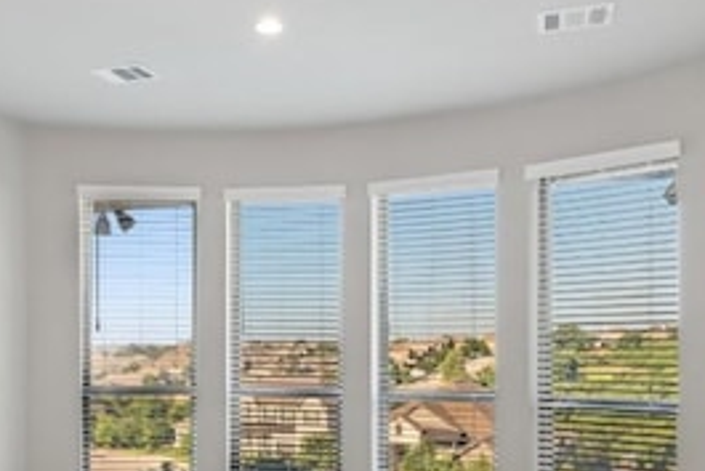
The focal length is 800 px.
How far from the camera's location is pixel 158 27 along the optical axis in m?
3.79

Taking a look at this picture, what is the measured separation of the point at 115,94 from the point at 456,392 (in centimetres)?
279

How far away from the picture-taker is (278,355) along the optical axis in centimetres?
545

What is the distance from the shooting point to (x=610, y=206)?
4.85 m

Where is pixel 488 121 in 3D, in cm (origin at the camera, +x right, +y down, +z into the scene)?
(80, -68, 522)

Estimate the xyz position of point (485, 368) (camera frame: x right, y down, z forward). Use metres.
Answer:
(0.80, 0.85, 5.07)

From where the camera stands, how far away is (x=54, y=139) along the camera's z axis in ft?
17.7

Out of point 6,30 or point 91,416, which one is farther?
point 91,416

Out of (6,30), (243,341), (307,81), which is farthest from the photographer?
(243,341)

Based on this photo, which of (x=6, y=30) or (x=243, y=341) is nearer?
(x=6, y=30)

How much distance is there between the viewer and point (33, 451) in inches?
200

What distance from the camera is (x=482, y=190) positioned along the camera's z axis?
5215 millimetres

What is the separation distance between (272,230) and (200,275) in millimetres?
592

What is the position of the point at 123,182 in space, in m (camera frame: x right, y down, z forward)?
(-1.60, -0.36, 5.44)

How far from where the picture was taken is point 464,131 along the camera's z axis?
5274 mm

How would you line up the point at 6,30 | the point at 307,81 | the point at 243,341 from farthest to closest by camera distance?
the point at 243,341
the point at 307,81
the point at 6,30

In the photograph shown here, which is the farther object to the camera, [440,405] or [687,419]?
[440,405]

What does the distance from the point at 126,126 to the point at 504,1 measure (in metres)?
2.76

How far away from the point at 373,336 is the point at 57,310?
7.13 ft

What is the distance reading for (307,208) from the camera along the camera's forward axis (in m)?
5.58

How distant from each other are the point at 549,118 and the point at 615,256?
91cm

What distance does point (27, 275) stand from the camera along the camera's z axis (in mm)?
5233

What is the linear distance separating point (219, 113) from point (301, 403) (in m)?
2.01
